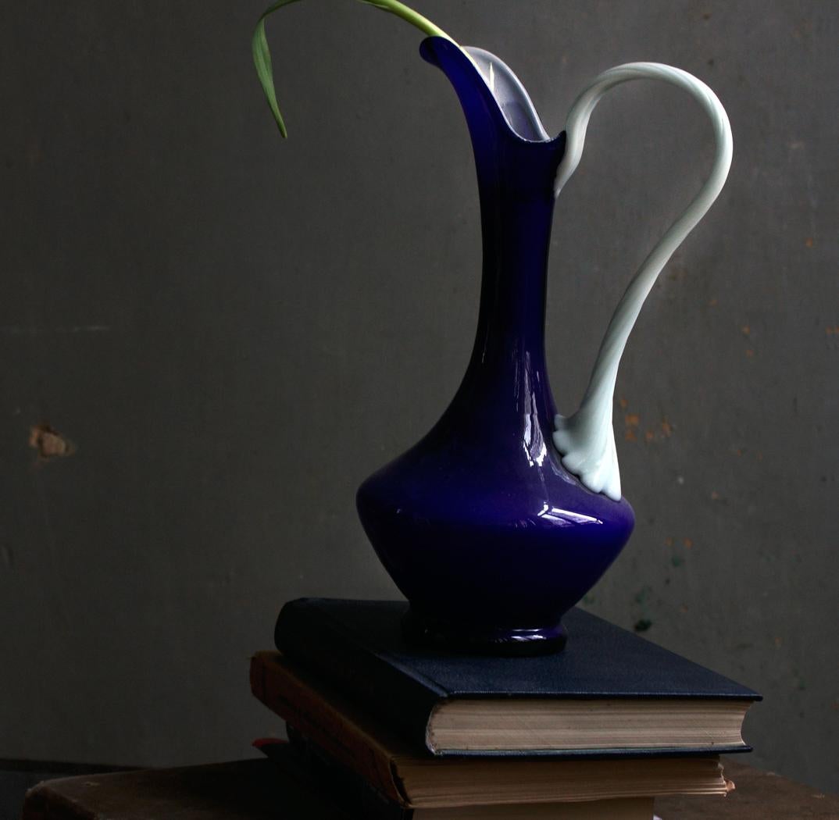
The camera is separated from the stack of book at [494, 719] by 69 centimeters.
The physical length of the brown book at [462, 772] comes to roughly 20 centimeters.
Of the vase foot at [483, 636] and the cobalt blue glass vase at [503, 422], the bigger one in real life is the cobalt blue glass vase.
The vector from the brown book at [462, 772] to the white glass handle at [598, 398] has a length of 18 centimeters.
In the real world, the longest dimension of the white glass handle at [598, 398] is about 19 centimeters.
